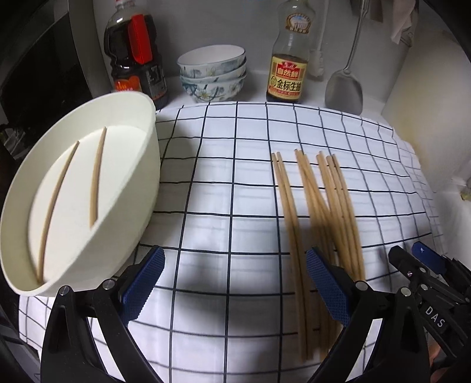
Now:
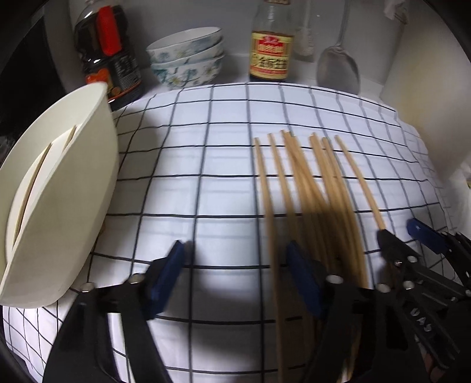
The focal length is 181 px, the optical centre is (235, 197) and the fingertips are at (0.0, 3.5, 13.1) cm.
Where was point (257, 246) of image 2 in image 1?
[277, 238]
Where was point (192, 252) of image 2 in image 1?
[229, 242]
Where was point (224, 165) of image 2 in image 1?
[250, 175]
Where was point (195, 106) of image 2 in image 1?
[222, 122]
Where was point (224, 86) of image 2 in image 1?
[247, 104]
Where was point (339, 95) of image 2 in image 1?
[344, 116]
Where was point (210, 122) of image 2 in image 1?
[236, 137]
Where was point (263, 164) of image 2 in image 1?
[281, 176]
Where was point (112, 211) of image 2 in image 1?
[157, 208]
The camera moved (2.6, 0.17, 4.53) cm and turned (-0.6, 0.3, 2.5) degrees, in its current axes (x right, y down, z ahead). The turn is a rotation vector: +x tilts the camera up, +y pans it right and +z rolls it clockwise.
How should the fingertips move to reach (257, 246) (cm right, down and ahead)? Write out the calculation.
In image 1: (277, 238)
Lens distortion: small
With the camera's turn undone = (277, 238) rotated by (0.6, -0.3, -2.5) degrees = (278, 234)
Disparity in x = 278 - 257 = 21 px
Pixels from centre = 278 - 235 = 43 px
Depth = (focal length · move right - pixels from centre · move ahead) / disparity = (181 · 2.6 - 43 · 4.53) / 21 = (470.6 - 194.79) / 21 = 275.81 / 21 = 13.1 cm
Right of the camera ≈ 1.6 cm
Down from the camera ≈ 3.7 cm
Offset = (right, down, depth) - fingertips = (1.6, 3.7, 13.1) - (0.0, 3.5, 13.1) = (1.6, 0.2, 0.0) cm
Between the fingers? yes
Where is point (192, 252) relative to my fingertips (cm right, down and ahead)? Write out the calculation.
In image 1: (229, 242)
Lens distortion: small
With the camera's turn undone = (229, 242) rotated by (0.6, -0.3, -2.5) degrees = (230, 240)
Disparity in x = 230 - 192 = 38 px
Pixels from centre = 230 - 235 = -5 px
Depth = (focal length · move right - pixels from centre · move ahead) / disparity = (181 · 2.6 - (-5) · 4.53) / 38 = (470.6 - (-22.65)) / 38 = 493.25 / 38 = 13.0 cm
Right of the camera ≈ -3.3 cm
Down from the camera ≈ 4.2 cm
Offset = (right, down, depth) - fingertips = (-3.3, 4.2, 13.0) - (0.0, 3.5, 13.1) = (-3.3, 0.7, -0.1) cm
Between the fingers? maybe
